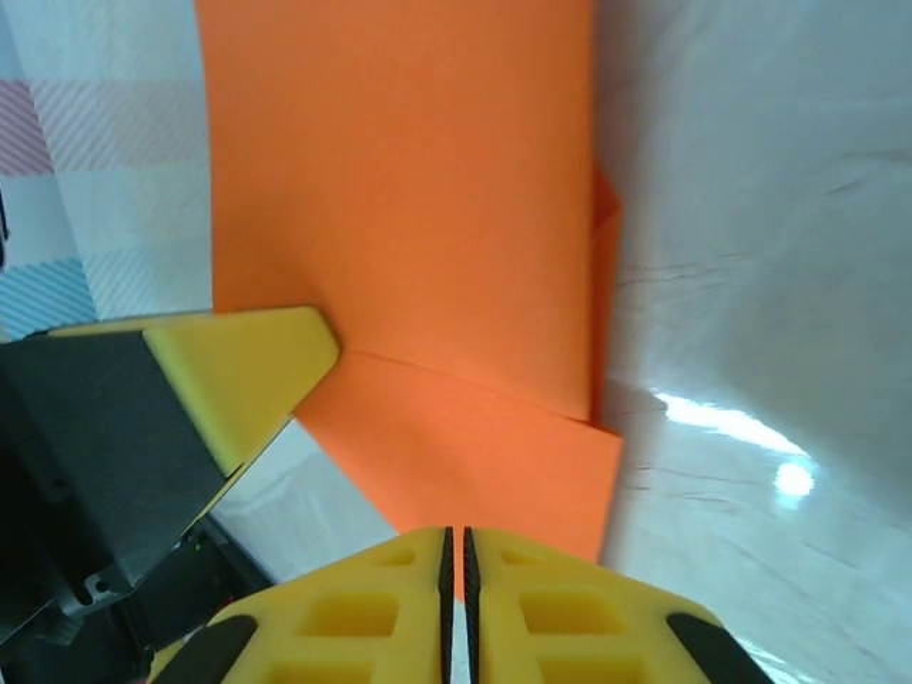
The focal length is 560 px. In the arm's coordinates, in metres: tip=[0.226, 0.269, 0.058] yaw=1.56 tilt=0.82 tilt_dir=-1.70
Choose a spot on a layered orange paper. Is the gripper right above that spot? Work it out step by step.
Layered orange paper: pixel (403, 141)
Spot straight below the gripper: (607, 454)
Error right in the image ≈ -0.046 m
Error up in the image ≈ 0.064 m
Image right, in the arm's axes = (cos(yaw), sin(yaw)) = (cos(1.56), sin(1.56)) = (0.011, 1.000)
Image up, in the arm's axes = (-sin(yaw), cos(yaw)) = (-1.000, 0.011)
Move = error right × image right + error up × image up = -0.046 × (0.011, 1.000) + 0.064 × (-1.000, 0.011) = (-0.065, -0.045) m
New position = tip + move = (0.226, 0.269) + (-0.065, -0.045) = (0.161, 0.224) m
Distance to move = √((-0.065)² + (-0.045)²) = 0.079 m
Lined up (within 0.02 m)? 0.079 ≥ 0.02, so no
